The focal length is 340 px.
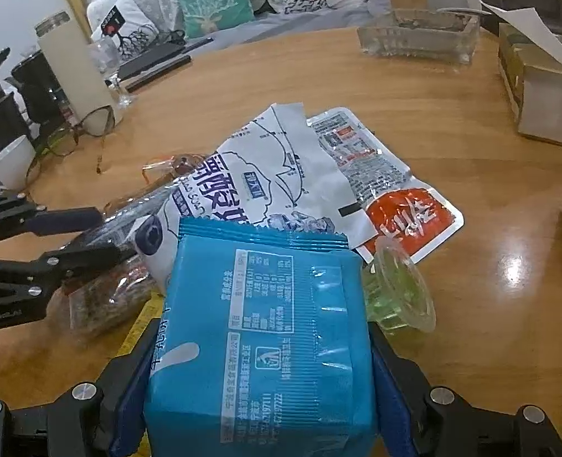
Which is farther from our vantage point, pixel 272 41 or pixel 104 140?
pixel 272 41

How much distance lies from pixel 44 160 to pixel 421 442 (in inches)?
24.16

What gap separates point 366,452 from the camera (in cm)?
8.0

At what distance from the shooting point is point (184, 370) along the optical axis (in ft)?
0.276

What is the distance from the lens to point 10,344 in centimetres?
18.9

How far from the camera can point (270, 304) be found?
104mm

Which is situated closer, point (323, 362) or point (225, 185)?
point (323, 362)

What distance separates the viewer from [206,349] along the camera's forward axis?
0.090 meters

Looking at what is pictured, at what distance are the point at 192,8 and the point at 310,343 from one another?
1720mm

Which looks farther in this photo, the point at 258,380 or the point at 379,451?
the point at 379,451

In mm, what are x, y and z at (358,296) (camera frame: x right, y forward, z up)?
(26, 112, -23)

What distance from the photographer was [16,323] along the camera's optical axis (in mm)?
135

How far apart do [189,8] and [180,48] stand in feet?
0.894

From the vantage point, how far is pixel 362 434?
0.259 feet

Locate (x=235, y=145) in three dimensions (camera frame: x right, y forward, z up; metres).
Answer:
(-0.024, 0.175, 0.044)

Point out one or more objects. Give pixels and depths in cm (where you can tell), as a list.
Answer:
- green jelly cup (398,294)
- blue snack bag (266,350): 9.3 cm
- red-and-white packet (393,206): 18.6 cm

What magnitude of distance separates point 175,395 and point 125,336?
11.5 centimetres

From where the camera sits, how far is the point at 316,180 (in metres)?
0.184
